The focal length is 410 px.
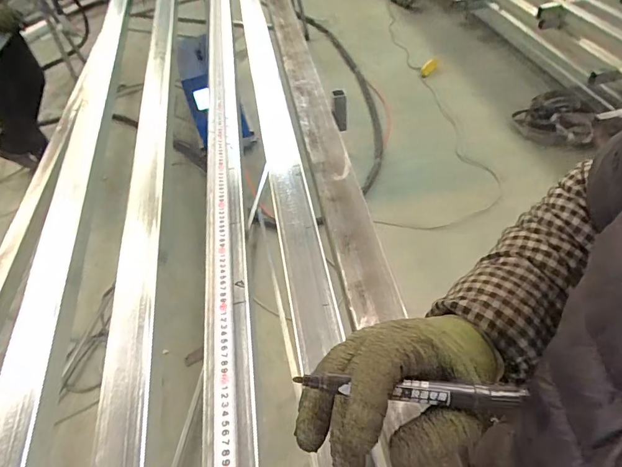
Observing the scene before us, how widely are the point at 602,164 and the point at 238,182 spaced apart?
0.54 m

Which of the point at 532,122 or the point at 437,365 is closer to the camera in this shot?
the point at 437,365

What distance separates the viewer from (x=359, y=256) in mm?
660

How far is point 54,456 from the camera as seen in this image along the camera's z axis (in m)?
1.24

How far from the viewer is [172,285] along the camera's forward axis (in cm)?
160.6

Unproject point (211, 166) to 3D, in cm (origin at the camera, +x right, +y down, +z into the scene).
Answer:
(-18.3, -12.4, 76.1)

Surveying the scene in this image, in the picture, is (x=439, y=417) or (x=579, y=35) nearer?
(x=439, y=417)

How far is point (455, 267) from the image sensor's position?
163.2 cm

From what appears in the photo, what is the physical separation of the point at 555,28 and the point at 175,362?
7.136 ft

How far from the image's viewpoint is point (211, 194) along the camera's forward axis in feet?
2.33

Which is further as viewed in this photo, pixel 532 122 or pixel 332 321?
pixel 532 122

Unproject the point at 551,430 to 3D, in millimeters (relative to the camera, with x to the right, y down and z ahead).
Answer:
(144, 118, 248)

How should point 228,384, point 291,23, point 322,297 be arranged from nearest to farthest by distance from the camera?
point 228,384 < point 322,297 < point 291,23

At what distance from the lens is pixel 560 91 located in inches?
82.53

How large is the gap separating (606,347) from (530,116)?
2135 millimetres

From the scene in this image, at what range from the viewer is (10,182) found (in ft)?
6.87

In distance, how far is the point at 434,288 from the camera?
158.6cm

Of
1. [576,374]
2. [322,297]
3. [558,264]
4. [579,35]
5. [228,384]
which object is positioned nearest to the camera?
[576,374]

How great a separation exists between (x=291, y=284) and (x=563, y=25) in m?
2.04

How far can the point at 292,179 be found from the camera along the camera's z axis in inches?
26.88

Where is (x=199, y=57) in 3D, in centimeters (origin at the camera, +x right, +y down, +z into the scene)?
(-53.1, -83.8, 197.0)

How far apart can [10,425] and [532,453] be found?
54.9cm

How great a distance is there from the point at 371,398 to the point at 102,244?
1870mm
